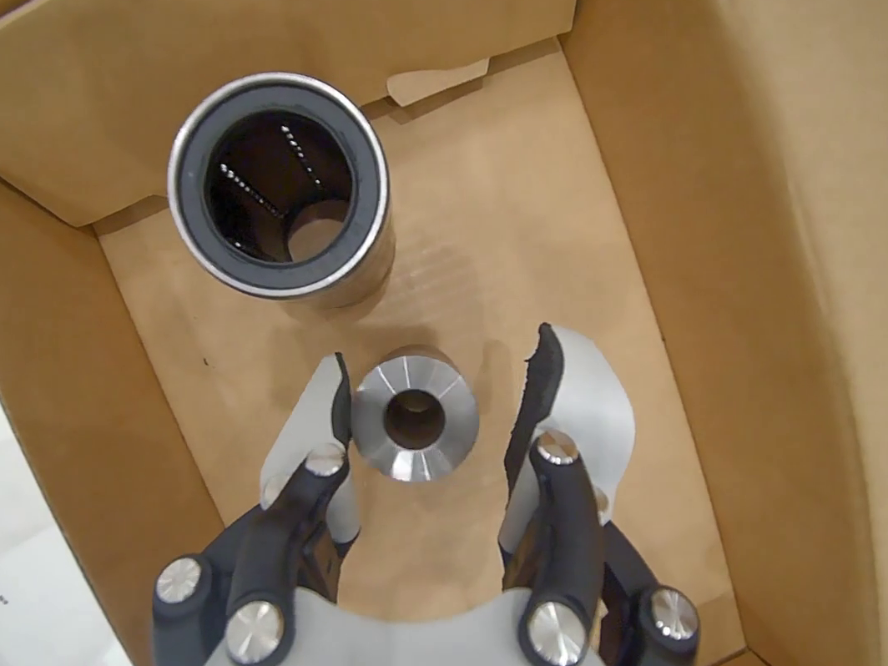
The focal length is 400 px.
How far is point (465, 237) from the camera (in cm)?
15.5
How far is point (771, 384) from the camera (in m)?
0.111
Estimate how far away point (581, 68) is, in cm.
13.8
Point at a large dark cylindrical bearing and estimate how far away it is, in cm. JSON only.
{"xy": [277, 168], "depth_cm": 11.3}
